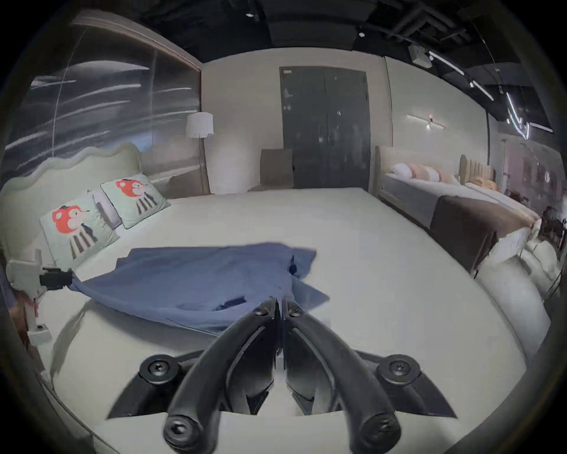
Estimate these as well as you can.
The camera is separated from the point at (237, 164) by 2.6 m.
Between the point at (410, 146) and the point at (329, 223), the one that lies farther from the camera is the point at (410, 146).
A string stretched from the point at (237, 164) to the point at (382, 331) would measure 2.8 m.
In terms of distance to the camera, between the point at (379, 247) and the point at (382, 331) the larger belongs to the point at (379, 247).
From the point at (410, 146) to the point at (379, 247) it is 3.1 m.
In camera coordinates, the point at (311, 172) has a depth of 2.6 m.
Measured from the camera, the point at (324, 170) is 2.6 m away.
